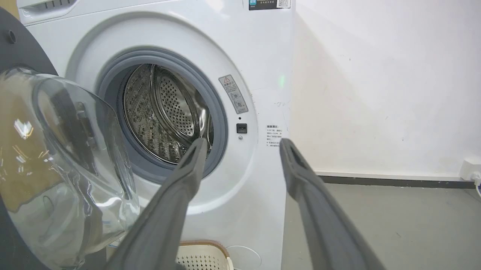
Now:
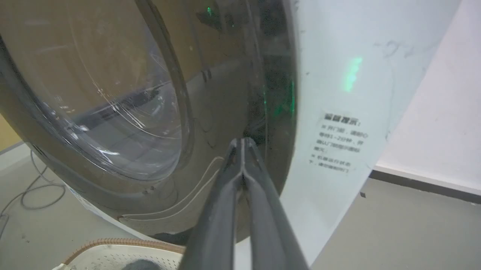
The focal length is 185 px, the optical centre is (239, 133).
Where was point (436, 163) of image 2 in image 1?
[384, 164]
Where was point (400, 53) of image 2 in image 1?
[283, 105]
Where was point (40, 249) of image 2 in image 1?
out of view
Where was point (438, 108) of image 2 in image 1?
[367, 125]
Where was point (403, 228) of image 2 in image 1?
[372, 217]
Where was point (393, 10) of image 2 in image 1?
[278, 95]
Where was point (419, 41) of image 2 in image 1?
[287, 101]
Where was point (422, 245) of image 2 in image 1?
[388, 226]
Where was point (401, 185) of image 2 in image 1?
[367, 187]
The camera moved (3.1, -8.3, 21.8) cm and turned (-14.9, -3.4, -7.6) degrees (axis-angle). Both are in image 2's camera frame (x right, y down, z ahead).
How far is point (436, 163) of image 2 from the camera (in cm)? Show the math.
In image 1: (384, 164)
Lens distortion: too large to triangulate
Estimated depth ≈ 60.8 cm
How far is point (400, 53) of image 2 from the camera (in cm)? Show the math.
In image 1: (283, 105)
Lens distortion: too large to triangulate
Estimated depth ≈ 8.9 cm
